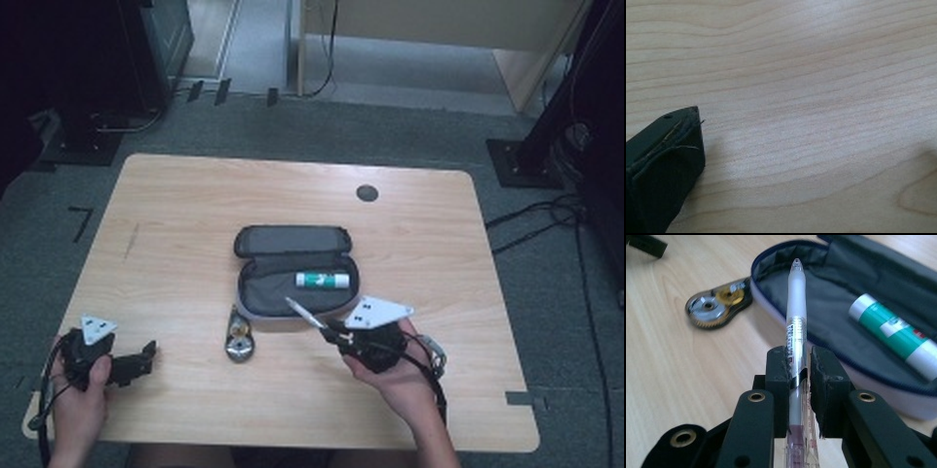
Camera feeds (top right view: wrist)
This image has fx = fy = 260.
> 7 inches — is the table at (x=814, y=43) closer than that to the camera? True or false?
True.
> The point at (x=692, y=146) — depth, in inches?
3.2
> Measure how far the table at (x=814, y=43) and the point at (x=687, y=113) are from each other. Answer in inches.
2.7
> How far apart are the point at (x=753, y=210) and the point at (x=735, y=109) in real space, point to point, in inches?
1.6
> How far away from the viewer does the point at (x=808, y=137) sit, in inches?
4.0
> Can you tell how far the point at (x=790, y=45) is from the camera, in inches?
4.7
> Need to know the nearer one: the point at (x=753, y=210) or the point at (x=718, y=63).
point at (x=753, y=210)
